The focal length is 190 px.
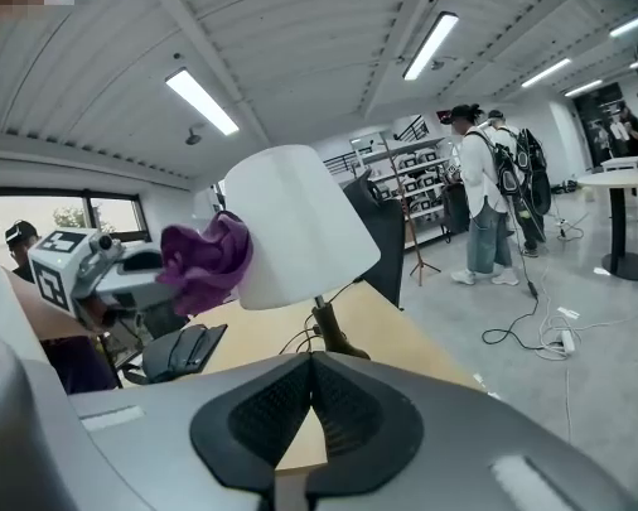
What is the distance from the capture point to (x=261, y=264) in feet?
0.620

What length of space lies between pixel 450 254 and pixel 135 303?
123.71 inches

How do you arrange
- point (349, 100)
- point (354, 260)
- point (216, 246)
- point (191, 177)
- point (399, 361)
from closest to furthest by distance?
1. point (216, 246)
2. point (354, 260)
3. point (399, 361)
4. point (349, 100)
5. point (191, 177)

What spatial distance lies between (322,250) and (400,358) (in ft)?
0.841

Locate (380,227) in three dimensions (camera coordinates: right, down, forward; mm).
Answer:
(218, -99, 664)

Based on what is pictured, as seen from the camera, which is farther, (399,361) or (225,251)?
(399,361)

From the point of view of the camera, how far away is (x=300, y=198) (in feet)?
0.616

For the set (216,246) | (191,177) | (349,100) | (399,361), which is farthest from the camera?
(191,177)

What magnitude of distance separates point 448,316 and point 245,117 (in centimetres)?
341.5

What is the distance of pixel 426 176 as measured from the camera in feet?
10.406

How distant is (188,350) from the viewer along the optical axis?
0.498m

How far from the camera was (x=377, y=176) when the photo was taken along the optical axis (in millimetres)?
2979

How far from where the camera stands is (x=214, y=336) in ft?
2.018

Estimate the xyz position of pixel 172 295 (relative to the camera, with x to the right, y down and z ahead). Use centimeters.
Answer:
(-13.8, 3.8, 15.0)

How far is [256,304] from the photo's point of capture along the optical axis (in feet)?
0.636

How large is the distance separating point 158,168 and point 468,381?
159.93 inches

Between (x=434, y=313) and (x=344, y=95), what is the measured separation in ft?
10.987

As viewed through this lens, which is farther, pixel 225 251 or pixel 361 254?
pixel 361 254

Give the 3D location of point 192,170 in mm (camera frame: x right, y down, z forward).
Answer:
(-2470, -1680, 3153)

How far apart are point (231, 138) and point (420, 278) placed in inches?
137.44

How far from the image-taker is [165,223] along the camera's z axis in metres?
2.557

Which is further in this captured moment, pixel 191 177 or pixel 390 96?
pixel 191 177

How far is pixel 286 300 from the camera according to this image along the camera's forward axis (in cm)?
17.7
